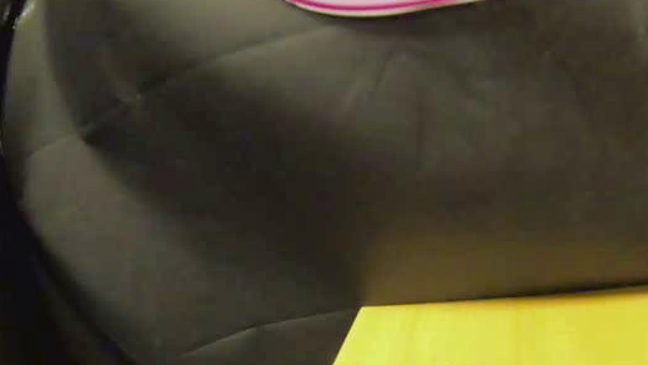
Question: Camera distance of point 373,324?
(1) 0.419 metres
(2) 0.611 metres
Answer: 1

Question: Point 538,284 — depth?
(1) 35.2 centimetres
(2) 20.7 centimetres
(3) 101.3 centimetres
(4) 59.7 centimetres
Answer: 1

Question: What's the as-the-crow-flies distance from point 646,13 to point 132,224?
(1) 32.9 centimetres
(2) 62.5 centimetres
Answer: 2

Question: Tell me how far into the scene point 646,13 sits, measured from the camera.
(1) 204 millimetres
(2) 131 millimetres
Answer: 1

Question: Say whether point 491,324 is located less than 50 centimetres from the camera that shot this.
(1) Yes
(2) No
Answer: 1

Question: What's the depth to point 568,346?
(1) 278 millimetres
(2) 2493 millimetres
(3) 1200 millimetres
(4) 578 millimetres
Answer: 1

